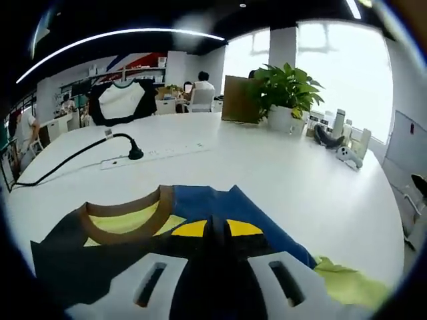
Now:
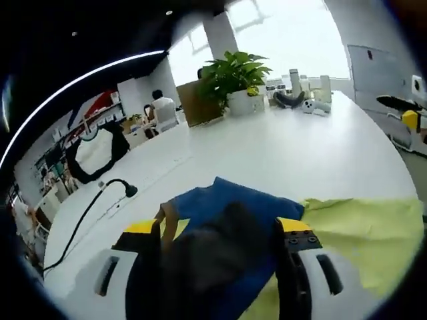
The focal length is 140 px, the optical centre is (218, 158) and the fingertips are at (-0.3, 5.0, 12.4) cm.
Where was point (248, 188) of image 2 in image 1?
[266, 215]
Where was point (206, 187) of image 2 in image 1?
[218, 191]
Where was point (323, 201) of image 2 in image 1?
[334, 265]
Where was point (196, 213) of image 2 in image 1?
[197, 215]
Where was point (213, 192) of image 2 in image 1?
[225, 200]
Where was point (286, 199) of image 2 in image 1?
[302, 247]
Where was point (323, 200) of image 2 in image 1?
[334, 263]
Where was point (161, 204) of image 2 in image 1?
[161, 185]
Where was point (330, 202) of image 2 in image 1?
[338, 267]
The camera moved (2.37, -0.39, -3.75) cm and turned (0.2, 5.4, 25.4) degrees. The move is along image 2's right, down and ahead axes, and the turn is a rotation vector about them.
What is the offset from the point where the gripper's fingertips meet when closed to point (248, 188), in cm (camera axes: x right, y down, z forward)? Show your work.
Same point in image 1: (266, 215)
Lens distortion: too large to triangulate
Depth by eye ≈ 20.9 cm
Right of the camera ≈ 4.7 cm
Down from the camera ≈ 4.6 cm
From the fingertips = (right, down, depth) - fingertips = (4.7, 4.6, 20.9) - (-0.3, 5.0, 12.4) = (5.0, -0.4, 8.5) cm
Would closing now pinch that exact spot? no
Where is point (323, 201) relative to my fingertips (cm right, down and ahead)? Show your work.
Same point in image 1: (334, 265)
Lens distortion: too large to triangulate
Depth by eye ≈ 13.4 cm
Right of the camera ≈ 13.4 cm
Down from the camera ≈ 5.5 cm
From the fingertips = (right, down, depth) - fingertips = (13.4, 5.5, 13.4) - (-0.3, 5.0, 12.4) = (13.7, 0.5, 1.0) cm
Would closing now pinch that exact spot? no
